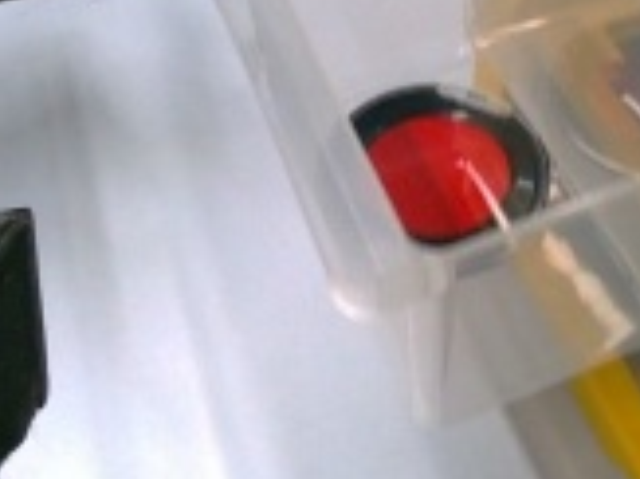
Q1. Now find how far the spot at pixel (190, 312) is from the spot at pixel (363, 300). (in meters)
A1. They're about 0.231 meters apart.

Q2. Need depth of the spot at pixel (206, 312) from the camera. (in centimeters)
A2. Depth: 35.9 centimeters.

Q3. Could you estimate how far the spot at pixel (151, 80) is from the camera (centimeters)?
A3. Estimated at 43.4 centimeters.

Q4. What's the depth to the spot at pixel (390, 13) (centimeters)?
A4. Roughly 24.3 centimeters.

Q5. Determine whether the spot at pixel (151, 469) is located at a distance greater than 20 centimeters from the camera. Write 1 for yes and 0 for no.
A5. 1

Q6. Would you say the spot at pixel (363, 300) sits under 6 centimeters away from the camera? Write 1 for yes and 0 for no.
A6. 0

